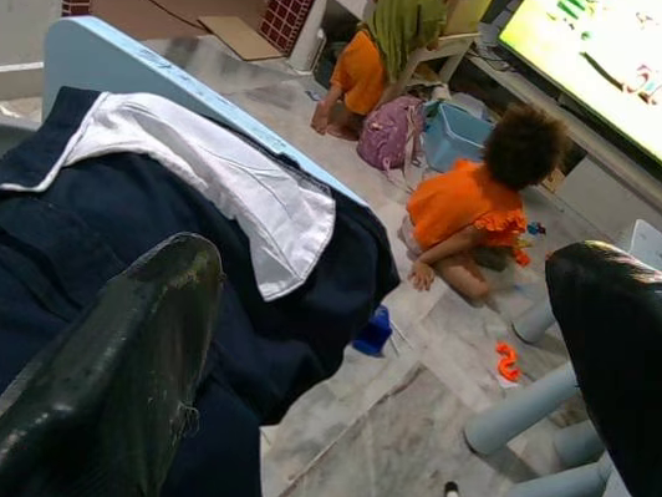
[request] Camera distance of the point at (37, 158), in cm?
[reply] 34.5 cm.
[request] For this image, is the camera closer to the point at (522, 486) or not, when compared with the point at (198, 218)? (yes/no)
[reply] No.
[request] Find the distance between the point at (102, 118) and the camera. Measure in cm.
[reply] 37.4 cm.
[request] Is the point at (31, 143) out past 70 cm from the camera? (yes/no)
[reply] No.
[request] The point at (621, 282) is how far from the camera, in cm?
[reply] 7.7 cm.
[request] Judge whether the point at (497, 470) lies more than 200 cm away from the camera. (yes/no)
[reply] No.
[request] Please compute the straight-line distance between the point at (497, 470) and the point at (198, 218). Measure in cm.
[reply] 100.6 cm.
